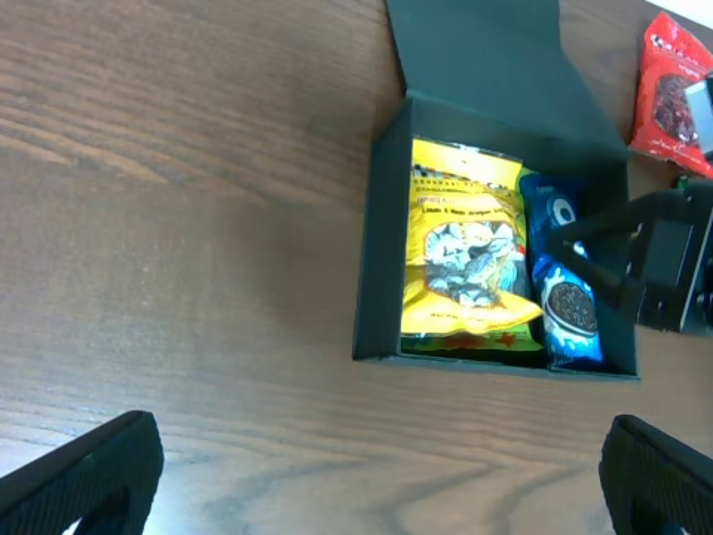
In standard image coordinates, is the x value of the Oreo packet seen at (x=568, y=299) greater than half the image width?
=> yes
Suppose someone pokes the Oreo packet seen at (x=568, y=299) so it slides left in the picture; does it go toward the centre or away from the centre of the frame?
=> toward the centre
